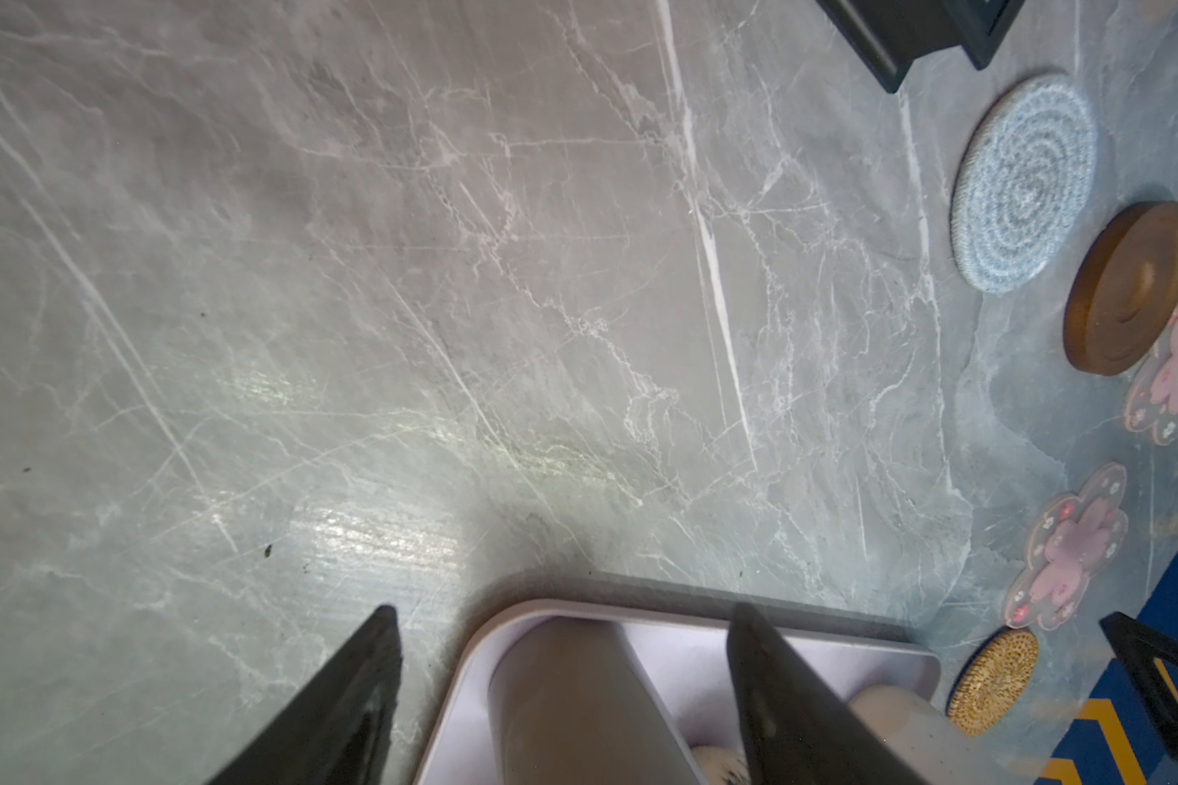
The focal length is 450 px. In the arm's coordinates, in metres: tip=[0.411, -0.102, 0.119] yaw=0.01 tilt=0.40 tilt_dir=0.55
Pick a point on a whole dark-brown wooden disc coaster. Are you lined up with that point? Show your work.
Whole dark-brown wooden disc coaster: pixel (1101, 331)
Where the gripper would land: (483, 437)
Error right in the picture ≈ 0.407 m
Error up in the picture ≈ 0.020 m
Picture right, in the arm's axes = (cos(yaw), sin(yaw)) = (cos(0.01), sin(0.01)) = (1.000, 0.010)
Picture up, in the arm's axes = (-sin(yaw), cos(yaw)) = (-0.010, 1.000)
Move = error right * picture right + error up * picture up = 0.407 * (1.000, 0.010) + 0.020 * (-0.010, 1.000) = (0.407, 0.024) m
Target = tip + move = (0.411, -0.102) + (0.407, 0.024) = (0.818, -0.078) m
Length of the move = sqrt(0.407^2 + 0.024^2) = 0.408 m
Lined up (within 0.02 m)? 0.408 >= 0.02, so no
